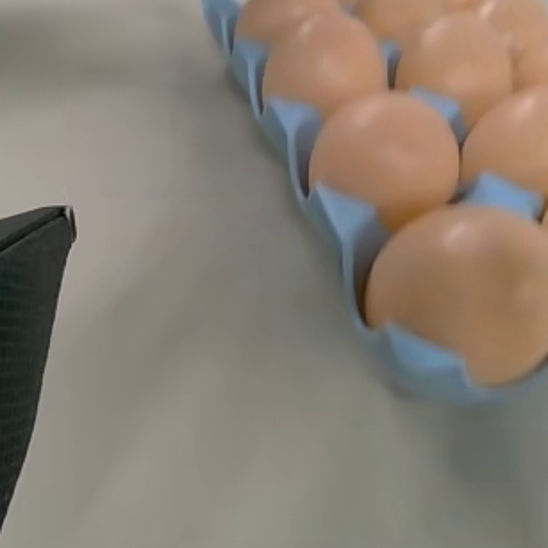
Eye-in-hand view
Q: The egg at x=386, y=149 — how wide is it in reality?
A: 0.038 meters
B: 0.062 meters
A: A
